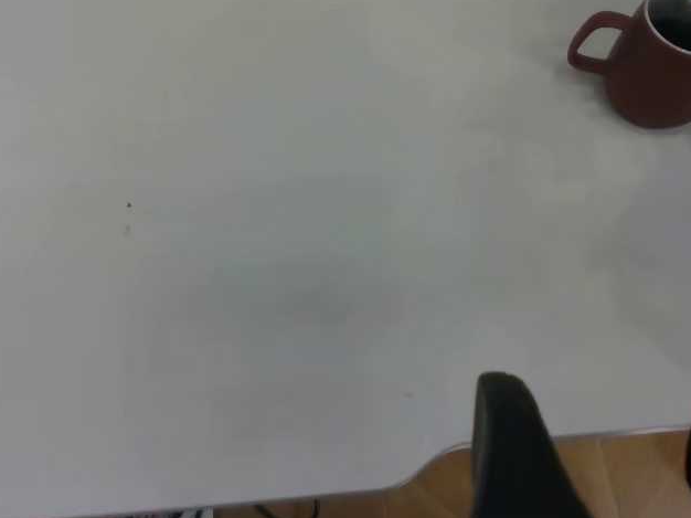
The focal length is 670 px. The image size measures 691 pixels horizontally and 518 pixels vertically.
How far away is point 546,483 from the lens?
8.8 cm

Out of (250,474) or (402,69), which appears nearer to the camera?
(250,474)

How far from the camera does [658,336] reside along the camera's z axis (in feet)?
1.619

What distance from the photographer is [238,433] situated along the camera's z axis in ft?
1.537

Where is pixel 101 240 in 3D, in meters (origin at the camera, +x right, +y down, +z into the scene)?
(-0.192, -0.015, 0.537)

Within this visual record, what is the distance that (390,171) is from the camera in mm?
560

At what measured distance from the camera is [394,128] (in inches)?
22.81

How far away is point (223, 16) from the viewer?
63.8 centimetres

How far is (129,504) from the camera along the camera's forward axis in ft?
1.477

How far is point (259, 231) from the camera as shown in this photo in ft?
1.764

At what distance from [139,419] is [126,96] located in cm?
28.6

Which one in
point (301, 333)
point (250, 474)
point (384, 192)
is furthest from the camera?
point (384, 192)

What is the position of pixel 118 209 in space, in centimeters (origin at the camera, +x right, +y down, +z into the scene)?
(-18.2, -4.0, 54.9)

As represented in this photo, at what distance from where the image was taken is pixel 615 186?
55.0 centimetres

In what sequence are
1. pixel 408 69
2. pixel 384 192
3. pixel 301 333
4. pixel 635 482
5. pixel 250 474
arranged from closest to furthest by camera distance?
1. pixel 250 474
2. pixel 301 333
3. pixel 384 192
4. pixel 408 69
5. pixel 635 482

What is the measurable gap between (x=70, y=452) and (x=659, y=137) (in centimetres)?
51.8

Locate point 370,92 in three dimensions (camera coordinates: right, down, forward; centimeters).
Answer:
(2.2, -14.7, 59.7)

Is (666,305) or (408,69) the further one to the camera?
(408,69)

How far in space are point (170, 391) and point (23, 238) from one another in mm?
178

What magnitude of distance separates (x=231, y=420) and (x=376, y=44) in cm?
35.8

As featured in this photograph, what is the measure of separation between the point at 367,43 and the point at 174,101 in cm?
18.0

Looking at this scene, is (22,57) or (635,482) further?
(635,482)

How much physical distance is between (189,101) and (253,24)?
0.101 meters
